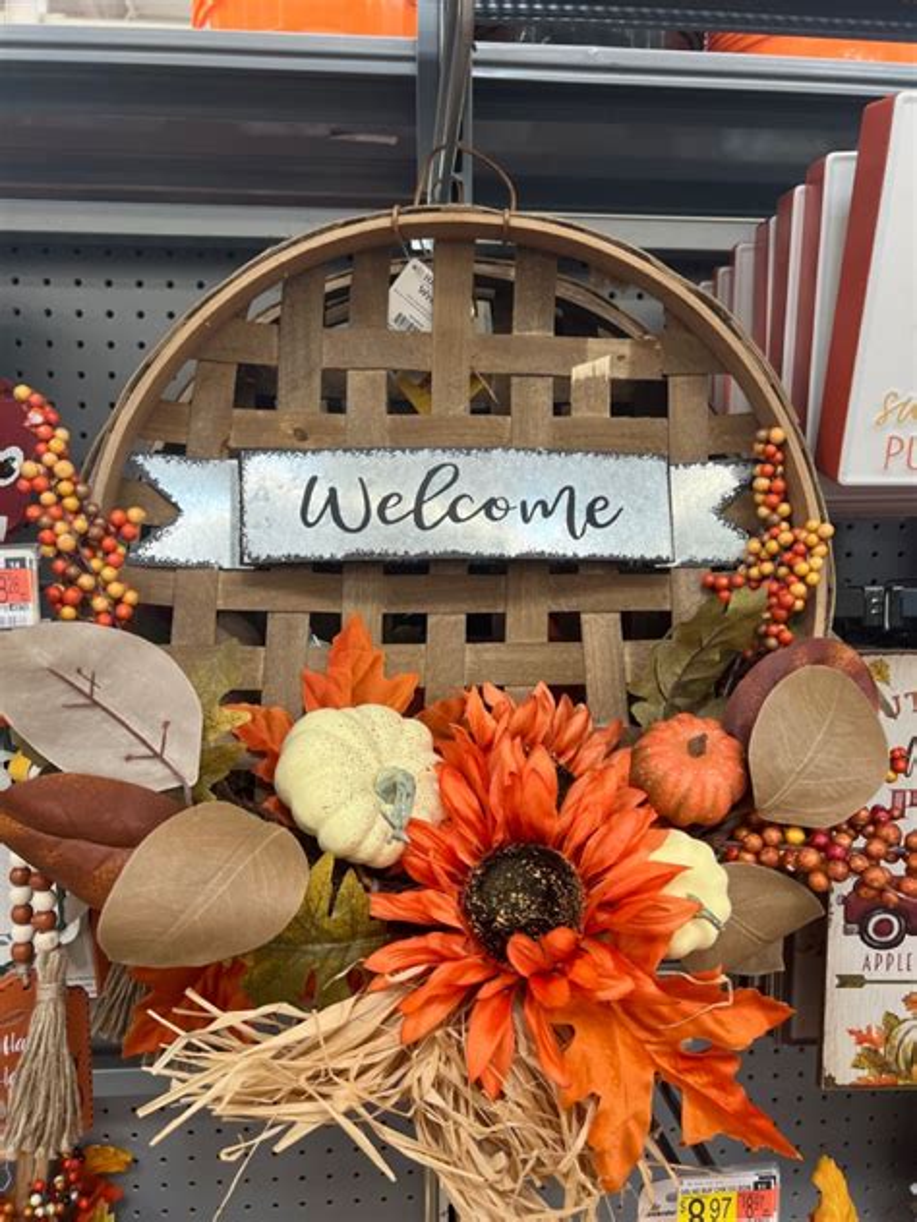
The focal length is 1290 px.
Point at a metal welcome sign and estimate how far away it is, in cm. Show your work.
Position in the image: (440, 507)
Edge pixels: (144, 478), (724, 507)
Span in pixels = √((724 - 144)² + (507 - 478)²) = 581 px
Actual span ≈ 32.6 cm
Distance = focal length × actual span / span in pixels = 1290 × 32.6 / 581 = 72.4 cm
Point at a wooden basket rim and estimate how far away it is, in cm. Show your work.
Position in the image: (451, 229)
Edge pixels: (167, 333), (712, 298)
Span in pixels = √((712 - 167)² + (333 - 298)²) = 546 px
Actual span ≈ 30.2 cm
Distance = focal length × actual span / span in pixels = 1290 × 30.2 / 546 = 71.4 cm
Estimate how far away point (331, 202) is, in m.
0.87
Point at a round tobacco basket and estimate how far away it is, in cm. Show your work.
Position in the image: (471, 403)
Edge pixels: (99, 449), (796, 426)
Span in pixels = √((796 - 99)² + (449 - 426)²) = 697 px
Actual span ≈ 40.4 cm
Distance = focal length × actual span / span in pixels = 1290 × 40.4 / 697 = 74.8 cm
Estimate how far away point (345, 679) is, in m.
0.69
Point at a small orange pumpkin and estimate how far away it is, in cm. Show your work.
Position in the image: (689, 770)
Edge pixels: (645, 733), (732, 805)
Span in pixels = √((732 - 645)² + (805 - 733)²) = 113 px
Actual span ≈ 5.7 cm
Distance = focal length × actual span / span in pixels = 1290 × 5.7 / 113 = 65.1 cm
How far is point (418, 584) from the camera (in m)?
0.76
